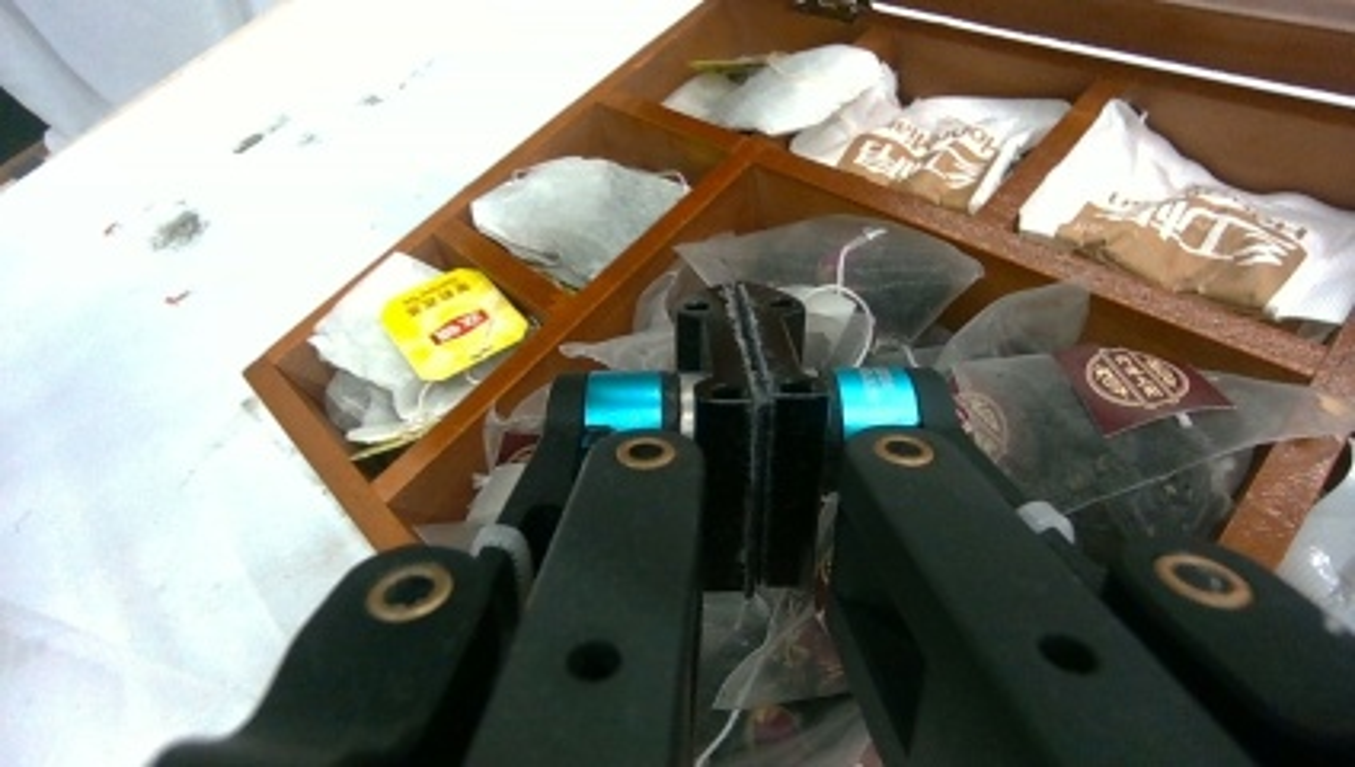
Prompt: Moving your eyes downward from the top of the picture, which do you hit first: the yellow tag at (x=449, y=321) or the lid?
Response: the lid

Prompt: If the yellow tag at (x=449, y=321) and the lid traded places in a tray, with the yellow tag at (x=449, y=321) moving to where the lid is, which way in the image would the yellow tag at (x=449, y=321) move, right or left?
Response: right

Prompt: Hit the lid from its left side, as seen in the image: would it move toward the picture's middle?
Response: no

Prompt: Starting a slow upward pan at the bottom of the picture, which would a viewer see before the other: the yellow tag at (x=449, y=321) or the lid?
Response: the yellow tag

